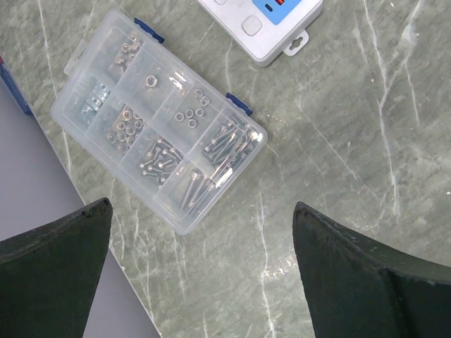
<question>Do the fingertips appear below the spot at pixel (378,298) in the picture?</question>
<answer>no</answer>
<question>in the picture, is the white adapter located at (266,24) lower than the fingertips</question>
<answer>no</answer>
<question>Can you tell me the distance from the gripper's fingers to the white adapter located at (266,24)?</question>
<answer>approx. 0.203 meters</answer>
